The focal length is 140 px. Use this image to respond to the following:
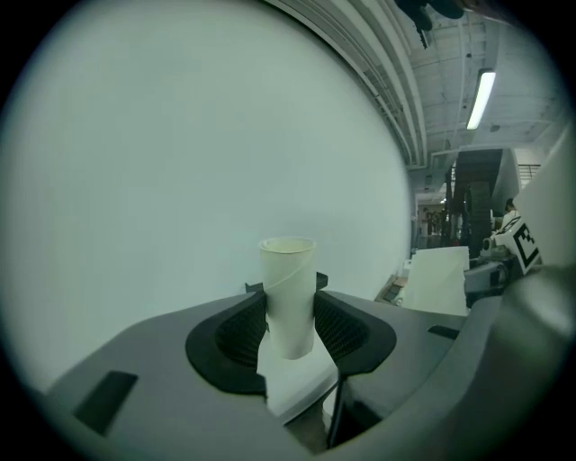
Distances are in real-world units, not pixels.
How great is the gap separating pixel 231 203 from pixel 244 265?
0.423 ft

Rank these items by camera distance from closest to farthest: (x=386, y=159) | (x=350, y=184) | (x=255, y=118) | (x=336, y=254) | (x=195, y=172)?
(x=195, y=172), (x=255, y=118), (x=336, y=254), (x=350, y=184), (x=386, y=159)

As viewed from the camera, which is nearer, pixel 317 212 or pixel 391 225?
pixel 317 212

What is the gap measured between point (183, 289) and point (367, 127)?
4.340ft

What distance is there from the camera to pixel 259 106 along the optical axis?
0.277 metres

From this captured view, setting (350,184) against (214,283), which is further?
(350,184)

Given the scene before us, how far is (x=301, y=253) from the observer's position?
0.084m

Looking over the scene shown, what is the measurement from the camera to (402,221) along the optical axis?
1.645m

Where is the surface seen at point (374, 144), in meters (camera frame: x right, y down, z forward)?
(0.678, -0.666, 0.863)

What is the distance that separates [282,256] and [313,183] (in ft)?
1.190

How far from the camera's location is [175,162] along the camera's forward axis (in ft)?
0.603

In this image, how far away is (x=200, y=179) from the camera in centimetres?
21.5

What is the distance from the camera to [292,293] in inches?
3.39

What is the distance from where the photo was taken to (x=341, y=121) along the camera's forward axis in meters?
0.538

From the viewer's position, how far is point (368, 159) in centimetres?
72.8

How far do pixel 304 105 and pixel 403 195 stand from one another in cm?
234.0

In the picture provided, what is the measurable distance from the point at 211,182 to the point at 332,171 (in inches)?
16.04

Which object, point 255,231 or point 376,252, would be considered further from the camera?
point 376,252

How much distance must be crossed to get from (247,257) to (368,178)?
790mm

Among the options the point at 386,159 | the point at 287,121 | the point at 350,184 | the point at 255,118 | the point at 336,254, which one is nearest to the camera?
the point at 255,118

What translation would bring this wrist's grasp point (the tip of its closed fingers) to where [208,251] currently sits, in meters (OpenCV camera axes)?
(-0.157, -0.011, 0.119)

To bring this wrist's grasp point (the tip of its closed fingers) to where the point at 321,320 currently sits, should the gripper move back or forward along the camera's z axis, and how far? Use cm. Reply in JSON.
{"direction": "back", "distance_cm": 2.5}

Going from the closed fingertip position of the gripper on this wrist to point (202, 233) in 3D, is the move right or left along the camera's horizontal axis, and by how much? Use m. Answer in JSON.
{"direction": "left", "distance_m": 0.165}

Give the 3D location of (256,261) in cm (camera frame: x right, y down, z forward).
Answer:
(-7.0, 7.2, 29.1)

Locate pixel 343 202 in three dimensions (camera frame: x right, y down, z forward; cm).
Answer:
(21.7, -10.6, 51.1)

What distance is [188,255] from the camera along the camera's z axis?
20.8cm

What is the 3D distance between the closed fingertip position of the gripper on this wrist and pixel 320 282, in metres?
0.194
